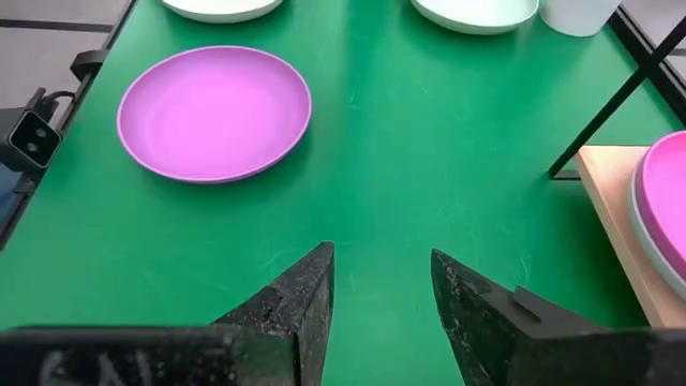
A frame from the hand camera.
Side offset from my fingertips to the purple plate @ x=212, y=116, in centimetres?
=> left: 15.3 cm
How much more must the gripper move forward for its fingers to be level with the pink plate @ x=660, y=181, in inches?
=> approximately 6.1 in
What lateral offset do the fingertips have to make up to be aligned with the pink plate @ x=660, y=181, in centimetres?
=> right: 23.2 cm
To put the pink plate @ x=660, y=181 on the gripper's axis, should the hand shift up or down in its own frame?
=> down
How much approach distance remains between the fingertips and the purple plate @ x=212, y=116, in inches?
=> approximately 11.1 in
